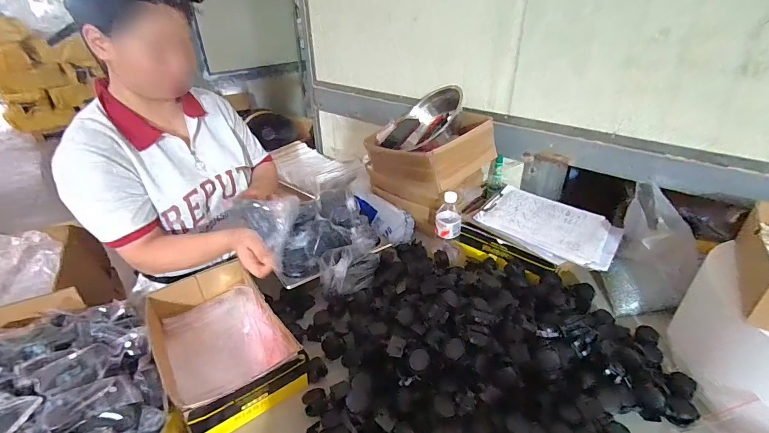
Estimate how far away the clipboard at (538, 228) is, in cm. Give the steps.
Opposite edges: (481, 207), (616, 252)
True size ≈ 38.9 cm
Size in pixels = √((616 - 481)² + (252 - 207)²) = 142 px
Focal length ≈ 360 px
Depth = focal length × true size / size in pixels = 360 × 38.9 / 142 = 98.6 cm
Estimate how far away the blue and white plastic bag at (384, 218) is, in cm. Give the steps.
Opposite edges: (354, 196), (414, 231)
True size ≈ 22.5 cm
Size in pixels = √((414 - 354)² + (231 - 196)²) = 69 px
Depth = focal length × true size / size in pixels = 360 × 22.5 / 69 = 117.4 cm
